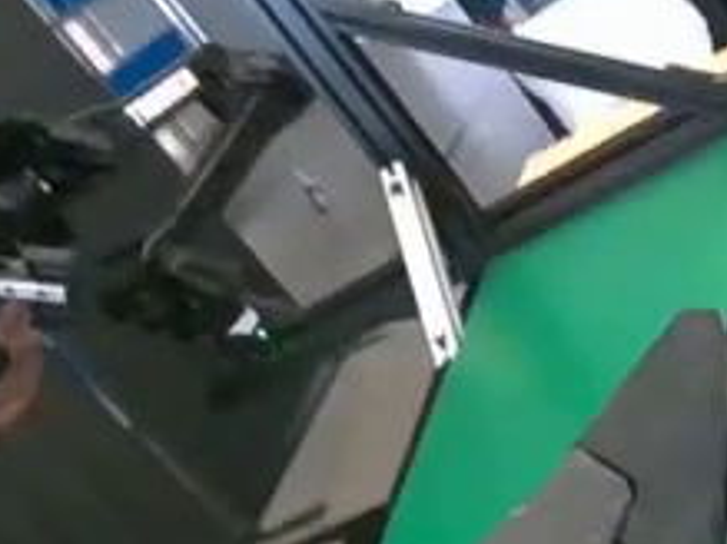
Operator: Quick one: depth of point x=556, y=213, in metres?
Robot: 0.78 m
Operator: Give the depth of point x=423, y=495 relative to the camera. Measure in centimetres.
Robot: 60 cm
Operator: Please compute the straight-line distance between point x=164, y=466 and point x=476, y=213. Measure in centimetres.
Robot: 222 cm
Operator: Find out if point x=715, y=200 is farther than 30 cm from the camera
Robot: yep
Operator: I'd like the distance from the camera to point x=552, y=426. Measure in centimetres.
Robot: 57 cm
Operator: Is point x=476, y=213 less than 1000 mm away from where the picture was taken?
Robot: yep
